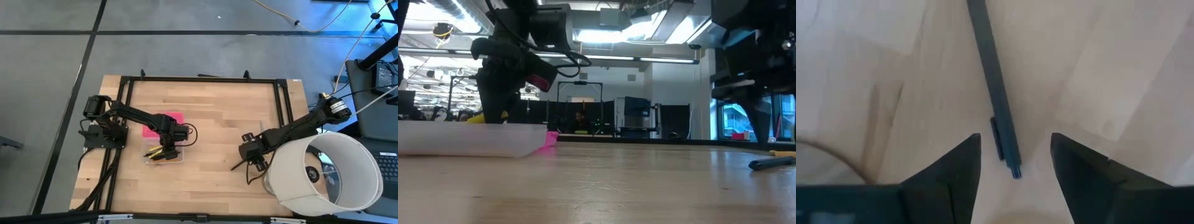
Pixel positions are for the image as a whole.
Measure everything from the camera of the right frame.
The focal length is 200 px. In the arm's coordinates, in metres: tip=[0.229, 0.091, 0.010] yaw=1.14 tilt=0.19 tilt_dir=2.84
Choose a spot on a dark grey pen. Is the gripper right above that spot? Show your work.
Dark grey pen: pixel (995, 87)
Going straight down, the gripper lands at: (1013, 143)
Gap right in the image ≈ -0.011 m
Gap up in the image ≈ 0.031 m
Image right, in the arm's axes = (cos(yaw), sin(yaw)) = (cos(1.14), sin(1.14)) = (0.418, 0.909)
Image up, in the arm's axes = (-sin(yaw), cos(yaw)) = (-0.909, 0.418)
Move = gap right * image right + gap up * image up = -0.011 * (0.418, 0.909) + 0.031 * (-0.909, 0.418) = (-0.033, 0.003) m
Goal = tip + move = (0.229, 0.091) + (-0.033, 0.003) = (0.196, 0.094) m
Distance to move = sqrt((-0.033)^2 + 0.003^2) = 0.033 m
Lined up (within 0.02 m)? 0.033 >= 0.02, so no
